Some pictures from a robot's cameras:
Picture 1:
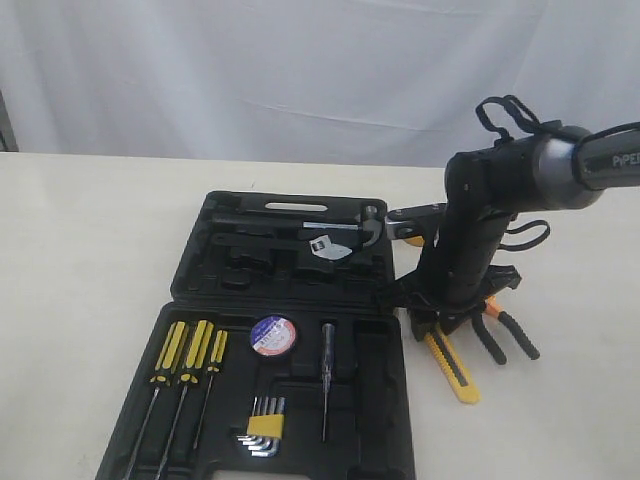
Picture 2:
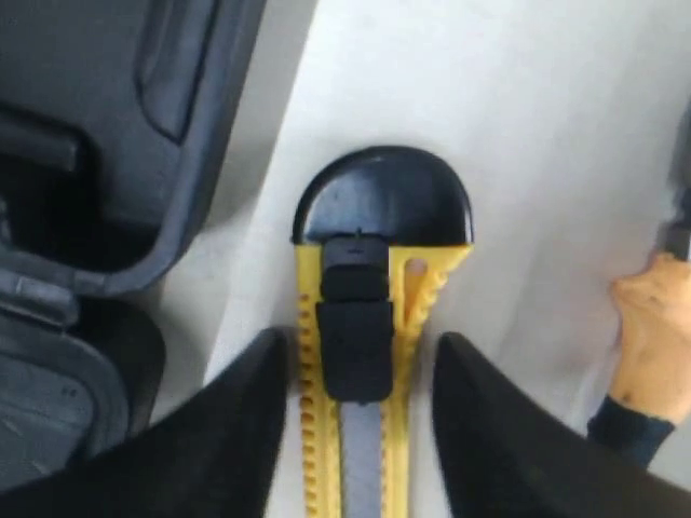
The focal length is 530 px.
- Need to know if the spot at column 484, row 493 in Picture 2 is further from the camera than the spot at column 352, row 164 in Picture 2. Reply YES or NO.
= NO.
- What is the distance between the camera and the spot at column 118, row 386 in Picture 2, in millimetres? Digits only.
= 99
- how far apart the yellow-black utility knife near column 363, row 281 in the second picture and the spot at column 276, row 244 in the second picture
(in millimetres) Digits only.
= 23
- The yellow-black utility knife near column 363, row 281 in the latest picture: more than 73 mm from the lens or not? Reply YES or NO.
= YES.
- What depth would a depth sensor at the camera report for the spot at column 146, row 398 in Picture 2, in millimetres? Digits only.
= 108
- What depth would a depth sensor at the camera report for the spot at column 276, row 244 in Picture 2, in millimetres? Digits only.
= 119
